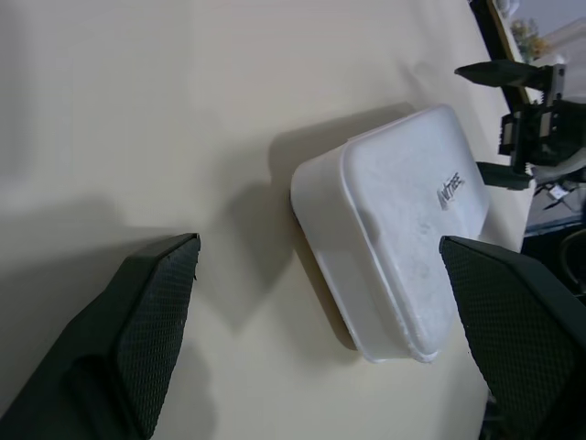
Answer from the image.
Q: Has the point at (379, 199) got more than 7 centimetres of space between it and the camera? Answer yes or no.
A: yes
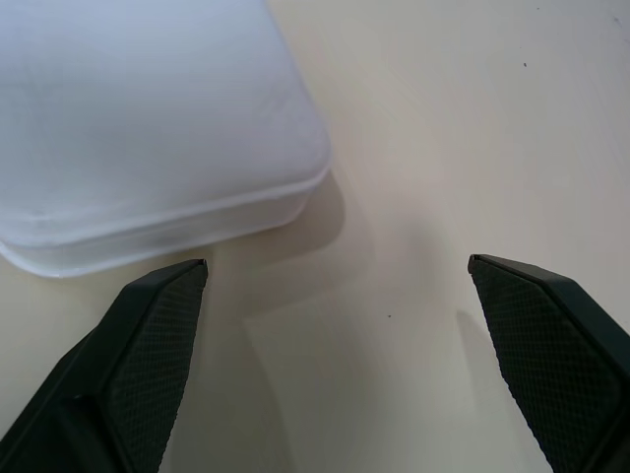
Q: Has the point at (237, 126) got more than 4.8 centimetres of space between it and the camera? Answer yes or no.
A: yes
